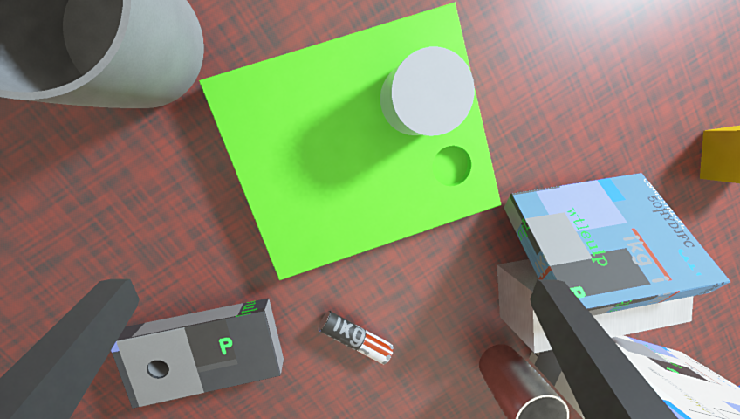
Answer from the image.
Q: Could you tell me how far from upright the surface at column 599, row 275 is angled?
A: ~42°.
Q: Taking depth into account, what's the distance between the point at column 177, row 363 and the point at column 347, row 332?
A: ~10 centimetres.
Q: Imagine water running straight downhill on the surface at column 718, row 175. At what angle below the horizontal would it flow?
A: ~90°.
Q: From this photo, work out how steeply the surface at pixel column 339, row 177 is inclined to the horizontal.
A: ~0°.
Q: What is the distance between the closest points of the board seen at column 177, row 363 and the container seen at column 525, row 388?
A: ~14 centimetres.
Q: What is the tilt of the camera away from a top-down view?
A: ~14°.
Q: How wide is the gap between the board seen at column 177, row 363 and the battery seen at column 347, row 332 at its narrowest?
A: ~3 centimetres.
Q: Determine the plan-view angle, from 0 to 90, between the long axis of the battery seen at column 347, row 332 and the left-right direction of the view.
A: ~34°.
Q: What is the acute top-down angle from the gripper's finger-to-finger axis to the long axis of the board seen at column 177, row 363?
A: ~10°.
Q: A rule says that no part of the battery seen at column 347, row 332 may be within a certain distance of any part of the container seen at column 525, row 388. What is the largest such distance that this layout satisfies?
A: ~7 centimetres.
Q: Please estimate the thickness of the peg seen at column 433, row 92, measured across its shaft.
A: ~4 centimetres.
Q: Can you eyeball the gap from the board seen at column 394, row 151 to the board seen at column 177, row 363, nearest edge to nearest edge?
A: ~2 centimetres.
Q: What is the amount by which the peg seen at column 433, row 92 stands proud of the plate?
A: ~4 centimetres.
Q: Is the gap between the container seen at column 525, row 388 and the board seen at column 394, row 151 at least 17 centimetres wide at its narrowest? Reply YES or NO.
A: NO.
